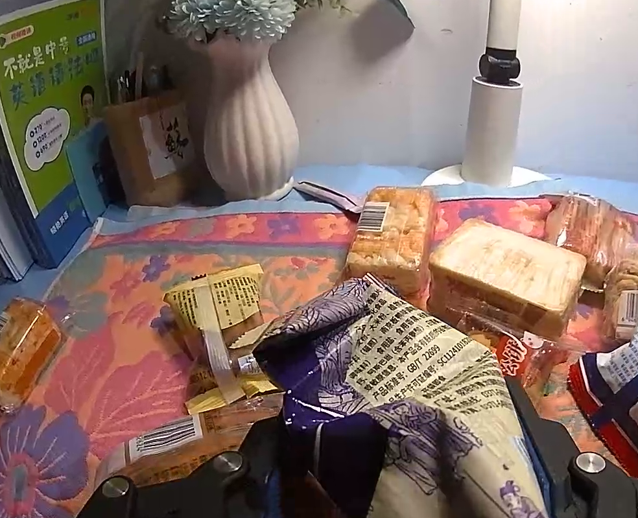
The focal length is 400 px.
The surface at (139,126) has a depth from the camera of 36.5 cm.
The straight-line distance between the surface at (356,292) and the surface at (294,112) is 36.9 cm.
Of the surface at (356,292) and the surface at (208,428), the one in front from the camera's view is the surface at (356,292).
